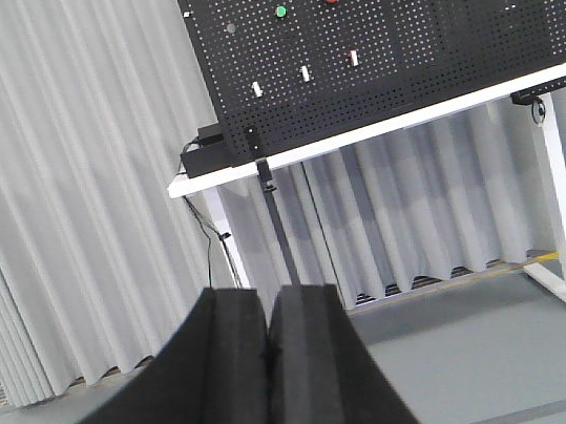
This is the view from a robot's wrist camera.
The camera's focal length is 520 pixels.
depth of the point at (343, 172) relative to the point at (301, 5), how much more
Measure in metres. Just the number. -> 0.80
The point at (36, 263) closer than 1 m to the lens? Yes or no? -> No
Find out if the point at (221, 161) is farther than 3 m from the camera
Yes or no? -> No
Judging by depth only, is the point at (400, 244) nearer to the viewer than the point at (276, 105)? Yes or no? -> No
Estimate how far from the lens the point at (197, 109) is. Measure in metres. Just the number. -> 1.97
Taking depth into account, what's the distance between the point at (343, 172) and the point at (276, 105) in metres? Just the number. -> 0.79
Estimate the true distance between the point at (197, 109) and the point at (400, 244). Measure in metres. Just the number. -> 0.98
